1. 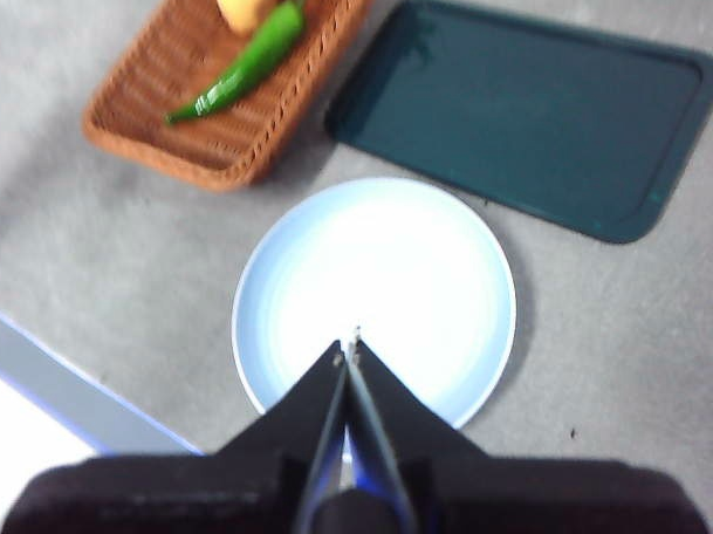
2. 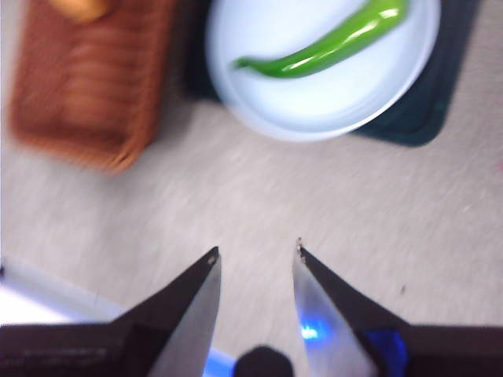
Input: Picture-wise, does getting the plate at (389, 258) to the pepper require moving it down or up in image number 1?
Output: up
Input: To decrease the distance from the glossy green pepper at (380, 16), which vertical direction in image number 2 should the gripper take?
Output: up
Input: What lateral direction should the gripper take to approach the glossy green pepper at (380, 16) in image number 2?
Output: right
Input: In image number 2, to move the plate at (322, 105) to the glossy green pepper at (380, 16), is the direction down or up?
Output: up
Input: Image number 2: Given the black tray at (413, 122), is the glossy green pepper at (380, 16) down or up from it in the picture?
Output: up
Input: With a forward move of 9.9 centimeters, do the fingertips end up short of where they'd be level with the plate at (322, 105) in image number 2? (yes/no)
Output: yes
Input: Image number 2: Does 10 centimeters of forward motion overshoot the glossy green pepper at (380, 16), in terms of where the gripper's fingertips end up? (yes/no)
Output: no
